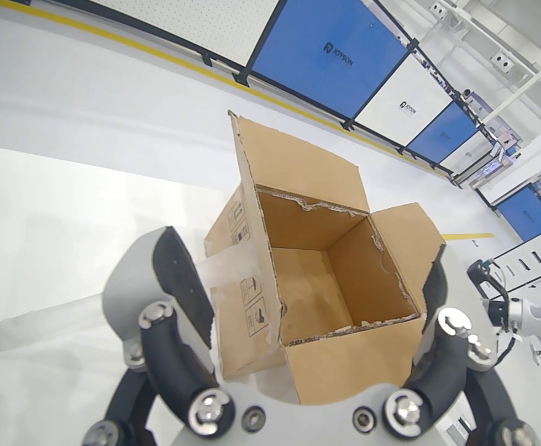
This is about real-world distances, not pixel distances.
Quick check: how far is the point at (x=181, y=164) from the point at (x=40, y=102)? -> 65.0 cm
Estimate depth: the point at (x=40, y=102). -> 128.4 cm
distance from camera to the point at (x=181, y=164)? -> 149.2 cm
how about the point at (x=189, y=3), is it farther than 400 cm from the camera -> no
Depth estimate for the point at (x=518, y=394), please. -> 188.1 cm
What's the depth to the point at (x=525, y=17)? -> 380.4 cm
